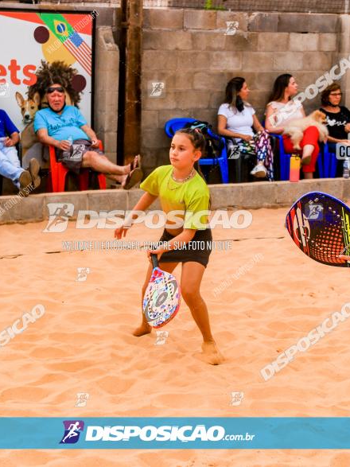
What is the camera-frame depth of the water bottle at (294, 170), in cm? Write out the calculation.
Edge pixels: (295, 154), (294, 182)
Physical size across the view ≈ 35.6 cm
Size in the image = √((295 - 294)² + (182 - 154)²) = 28 px
Focal length ≈ 860 px
Distance from the camera = focal length × physical size / size in the image = 860 × 35.6 / 28 = 1093.4 cm
